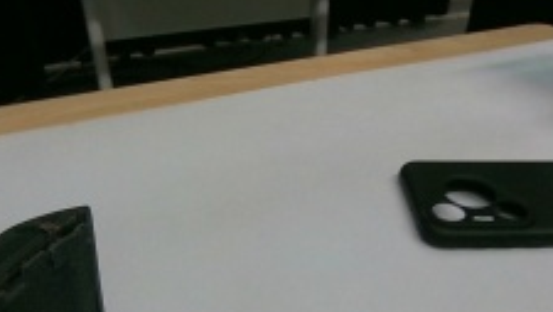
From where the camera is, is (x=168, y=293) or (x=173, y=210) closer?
(x=168, y=293)

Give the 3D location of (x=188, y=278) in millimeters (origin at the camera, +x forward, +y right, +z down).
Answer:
(257, -43, 60)

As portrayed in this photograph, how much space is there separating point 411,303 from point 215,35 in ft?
7.01

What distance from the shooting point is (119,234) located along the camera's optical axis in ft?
0.94

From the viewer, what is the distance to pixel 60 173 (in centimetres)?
34.1

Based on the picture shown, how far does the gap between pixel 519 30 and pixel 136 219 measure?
0.56 m

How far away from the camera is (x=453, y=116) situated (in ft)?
1.36

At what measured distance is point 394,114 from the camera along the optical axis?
0.42m

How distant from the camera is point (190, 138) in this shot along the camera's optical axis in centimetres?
38.0

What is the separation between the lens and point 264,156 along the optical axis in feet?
1.18

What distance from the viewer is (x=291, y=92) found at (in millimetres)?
450

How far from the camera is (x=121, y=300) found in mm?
245

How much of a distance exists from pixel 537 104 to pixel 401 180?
0.18 m

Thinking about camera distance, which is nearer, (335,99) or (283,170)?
(283,170)

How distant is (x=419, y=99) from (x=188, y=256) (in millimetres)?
254

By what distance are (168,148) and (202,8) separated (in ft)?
4.92

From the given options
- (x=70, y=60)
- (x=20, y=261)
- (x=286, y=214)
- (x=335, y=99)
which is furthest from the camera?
(x=70, y=60)

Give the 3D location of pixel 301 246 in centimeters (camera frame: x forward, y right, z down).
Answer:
(27.8, 1.3, 4.8)

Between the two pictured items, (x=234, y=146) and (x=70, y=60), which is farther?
(x=70, y=60)

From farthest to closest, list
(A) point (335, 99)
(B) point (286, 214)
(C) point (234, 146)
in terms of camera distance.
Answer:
(A) point (335, 99) → (C) point (234, 146) → (B) point (286, 214)

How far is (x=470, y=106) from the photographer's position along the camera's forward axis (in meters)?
0.43

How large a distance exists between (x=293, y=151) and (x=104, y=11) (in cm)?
146.4

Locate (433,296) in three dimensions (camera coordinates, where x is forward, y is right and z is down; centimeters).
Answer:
(24.6, 7.5, 6.7)
